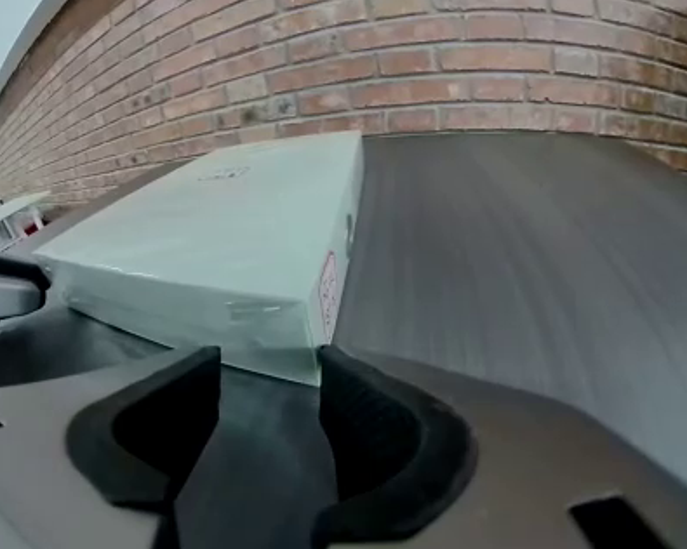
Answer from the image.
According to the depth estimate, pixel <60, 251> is 0.10 m from the camera.
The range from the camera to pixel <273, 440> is 0.11 m.
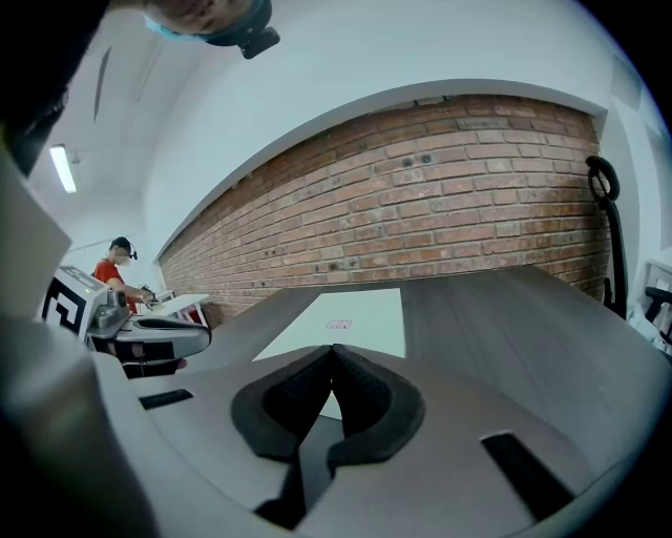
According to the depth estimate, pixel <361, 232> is 0.63 m from the camera.
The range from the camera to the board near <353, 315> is 0.32 m.
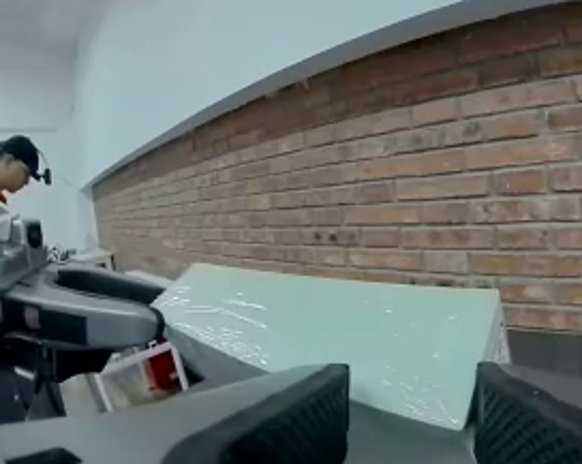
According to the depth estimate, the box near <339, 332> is 0.13 m from the camera.
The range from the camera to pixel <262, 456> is 0.07 m.
